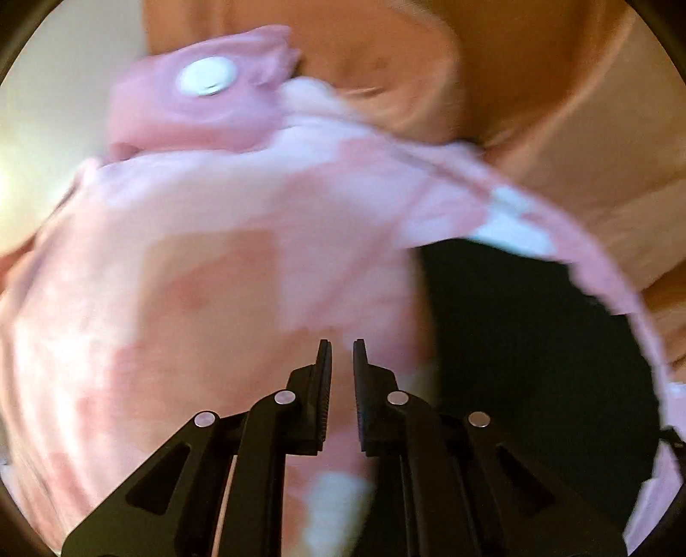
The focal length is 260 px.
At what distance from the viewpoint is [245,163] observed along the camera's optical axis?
22.1 cm

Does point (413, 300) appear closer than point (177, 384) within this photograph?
No

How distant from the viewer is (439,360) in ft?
0.497

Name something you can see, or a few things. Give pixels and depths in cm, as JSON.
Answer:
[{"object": "pink patterned blanket", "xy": [215, 274], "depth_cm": 15.6}, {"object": "black garment", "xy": [532, 356], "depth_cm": 15.8}, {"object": "white button", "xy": [206, 82], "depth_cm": 17.6}]

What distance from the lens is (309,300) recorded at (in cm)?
16.4

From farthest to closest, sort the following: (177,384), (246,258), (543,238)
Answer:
(543,238)
(246,258)
(177,384)

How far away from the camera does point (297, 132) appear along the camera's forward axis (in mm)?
242

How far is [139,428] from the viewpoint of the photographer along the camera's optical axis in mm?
95

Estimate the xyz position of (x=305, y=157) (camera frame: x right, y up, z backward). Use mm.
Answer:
(-35, 116, -231)

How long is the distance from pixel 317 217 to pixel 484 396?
17.5 centimetres

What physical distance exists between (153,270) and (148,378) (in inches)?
2.82

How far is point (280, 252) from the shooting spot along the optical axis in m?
0.179

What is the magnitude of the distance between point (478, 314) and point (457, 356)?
3.9 centimetres

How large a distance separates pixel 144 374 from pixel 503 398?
21.8 cm

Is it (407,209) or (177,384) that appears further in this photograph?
(407,209)

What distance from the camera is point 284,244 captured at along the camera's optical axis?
0.600 feet

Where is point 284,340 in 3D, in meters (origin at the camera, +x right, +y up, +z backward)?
(-0.034, -0.034, -0.146)

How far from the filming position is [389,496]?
105 millimetres
